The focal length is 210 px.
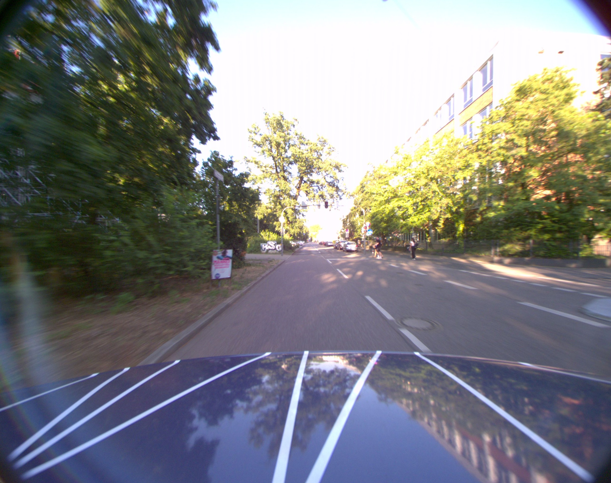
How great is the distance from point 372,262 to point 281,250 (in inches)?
524

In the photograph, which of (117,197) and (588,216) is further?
(588,216)

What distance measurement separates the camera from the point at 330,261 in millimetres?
16956

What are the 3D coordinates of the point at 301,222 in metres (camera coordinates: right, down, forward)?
(-0.77, -3.25, 33.52)

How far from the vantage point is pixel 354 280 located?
891 centimetres

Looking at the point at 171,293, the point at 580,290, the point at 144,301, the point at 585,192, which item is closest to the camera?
the point at 144,301

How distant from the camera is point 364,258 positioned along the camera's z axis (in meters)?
19.2

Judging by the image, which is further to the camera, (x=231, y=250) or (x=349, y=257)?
(x=349, y=257)

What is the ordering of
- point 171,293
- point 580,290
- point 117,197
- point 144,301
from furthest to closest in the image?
point 580,290 → point 171,293 → point 144,301 → point 117,197

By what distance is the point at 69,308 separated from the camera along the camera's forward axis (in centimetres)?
449

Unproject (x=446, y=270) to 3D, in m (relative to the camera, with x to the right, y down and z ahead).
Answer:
(7.73, 1.45, 11.86)

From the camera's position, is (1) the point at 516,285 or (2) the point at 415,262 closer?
(1) the point at 516,285

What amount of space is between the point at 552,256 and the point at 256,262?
16958mm

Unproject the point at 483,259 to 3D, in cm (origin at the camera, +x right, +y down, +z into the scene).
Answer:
(1140, 101, 1388)

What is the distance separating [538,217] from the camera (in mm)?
11664

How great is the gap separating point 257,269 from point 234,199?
395cm

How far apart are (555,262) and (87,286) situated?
773 inches

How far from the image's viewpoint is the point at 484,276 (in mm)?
9632

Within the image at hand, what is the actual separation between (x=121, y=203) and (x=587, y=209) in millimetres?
20551

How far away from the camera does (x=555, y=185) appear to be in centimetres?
1108

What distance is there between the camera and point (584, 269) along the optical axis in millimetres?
11170

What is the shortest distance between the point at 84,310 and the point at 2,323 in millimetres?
1333

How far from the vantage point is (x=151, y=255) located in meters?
4.73
